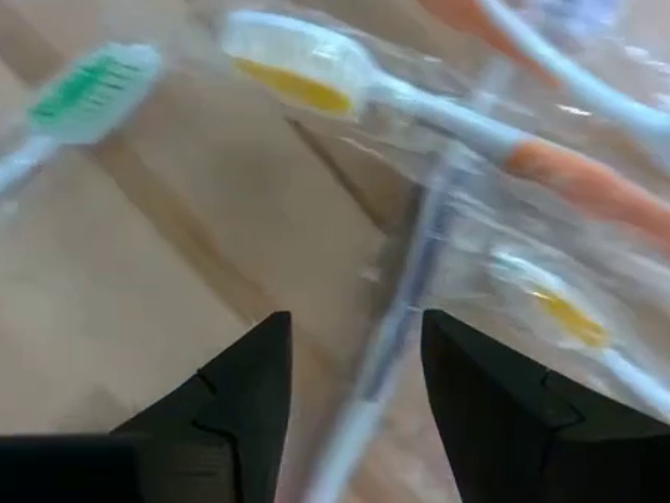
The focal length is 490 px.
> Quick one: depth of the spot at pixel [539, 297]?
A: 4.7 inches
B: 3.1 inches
A
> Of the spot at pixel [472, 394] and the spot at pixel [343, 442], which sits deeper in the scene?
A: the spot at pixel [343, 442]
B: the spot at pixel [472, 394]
A
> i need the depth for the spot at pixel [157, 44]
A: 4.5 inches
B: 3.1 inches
A
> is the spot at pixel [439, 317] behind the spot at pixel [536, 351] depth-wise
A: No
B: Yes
A
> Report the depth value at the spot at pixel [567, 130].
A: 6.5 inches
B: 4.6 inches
B
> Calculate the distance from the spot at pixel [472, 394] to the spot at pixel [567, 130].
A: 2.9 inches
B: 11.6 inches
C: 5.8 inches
A
